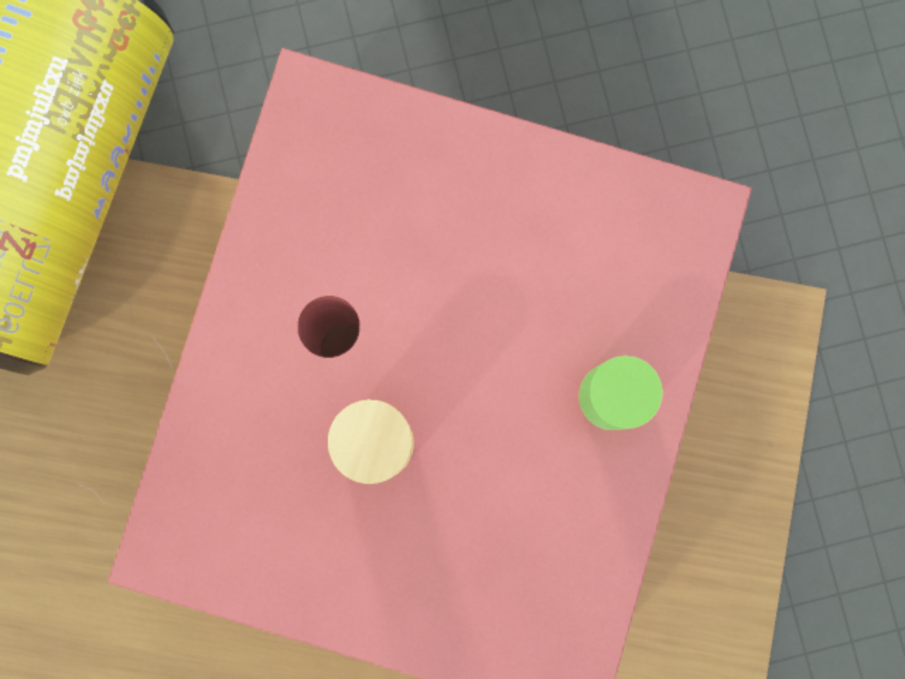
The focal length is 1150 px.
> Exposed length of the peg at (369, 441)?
0.035 m
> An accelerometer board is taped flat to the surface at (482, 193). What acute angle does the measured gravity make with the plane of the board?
90 degrees
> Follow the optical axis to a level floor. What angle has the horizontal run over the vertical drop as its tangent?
6 degrees
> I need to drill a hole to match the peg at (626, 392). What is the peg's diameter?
0.019 m
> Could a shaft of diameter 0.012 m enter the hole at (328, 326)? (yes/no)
yes
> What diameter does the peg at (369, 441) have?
0.021 m
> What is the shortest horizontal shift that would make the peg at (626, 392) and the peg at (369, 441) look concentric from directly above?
0.067 m
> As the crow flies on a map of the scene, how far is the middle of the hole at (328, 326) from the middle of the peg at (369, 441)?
0.035 m
